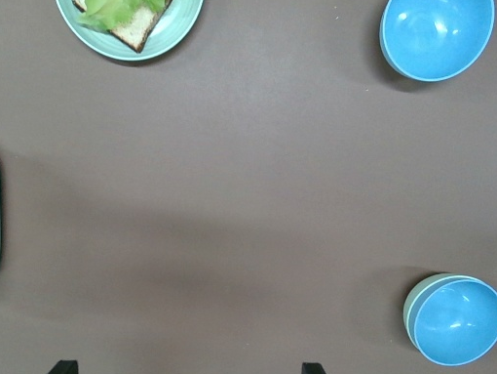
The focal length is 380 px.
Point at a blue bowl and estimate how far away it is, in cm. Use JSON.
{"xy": [453, 315], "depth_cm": 60.1}
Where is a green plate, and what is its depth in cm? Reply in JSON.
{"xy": [180, 14], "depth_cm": 50.6}
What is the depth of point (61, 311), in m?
0.622
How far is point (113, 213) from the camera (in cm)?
57.8
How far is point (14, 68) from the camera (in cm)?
53.3
